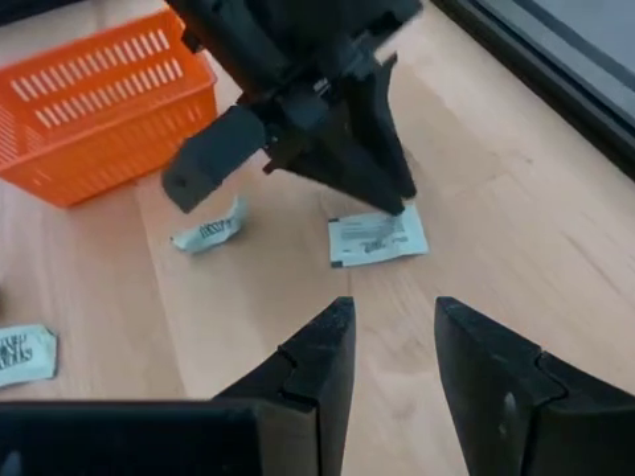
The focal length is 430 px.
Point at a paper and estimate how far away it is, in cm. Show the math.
Position in the image: (371, 237)
Edges: (329, 246), (423, 227)
Size in the image = √((423 − 329)² + (246 − 227)²) = 96 px
True size ≈ 6.0 cm
Distance = focal length × true size ÷ size in the image = 430 × 6.0 ÷ 96 = 26.9 cm
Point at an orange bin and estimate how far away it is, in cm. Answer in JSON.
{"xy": [91, 110], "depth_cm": 34.6}
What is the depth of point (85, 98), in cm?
33.9
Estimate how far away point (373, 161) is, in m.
0.239
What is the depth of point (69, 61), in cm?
31.9
